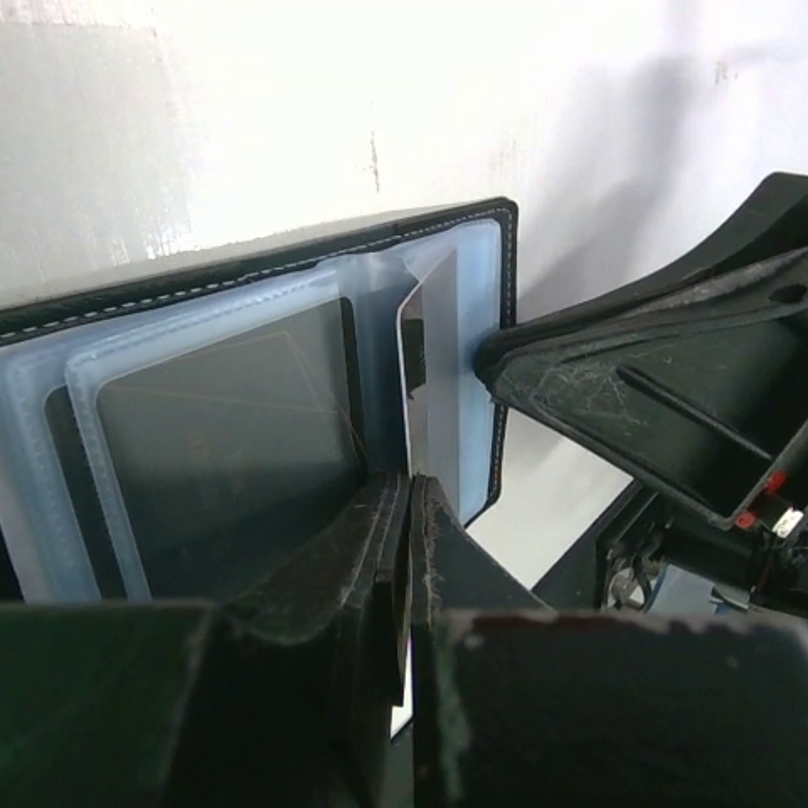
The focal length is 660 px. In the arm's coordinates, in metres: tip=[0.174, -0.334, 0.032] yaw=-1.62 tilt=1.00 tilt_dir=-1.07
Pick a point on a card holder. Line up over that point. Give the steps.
Card holder: at (56, 438)
Going straight down, the gripper lands at: (368, 464)
Offset right in the image ~ -0.066 m
Offset up in the image ~ 0.033 m
Image right, in the arm's axes = (cos(yaw), sin(yaw)) = (cos(-1.62), sin(-1.62)) = (-0.049, -0.999)
Image up, in the arm's axes = (-sin(yaw), cos(yaw)) = (0.999, -0.049)
Move = offset right * image right + offset up * image up = -0.066 * (-0.049, -0.999) + 0.033 * (0.999, -0.049) = (0.036, 0.064) m
New position = tip + move = (0.174, -0.334) + (0.036, 0.064) = (0.210, -0.270) m
Length of the move = sqrt(0.036**2 + 0.064**2) = 0.073 m
Already lined up (within 0.02 m)? 0.073 >= 0.02, so no
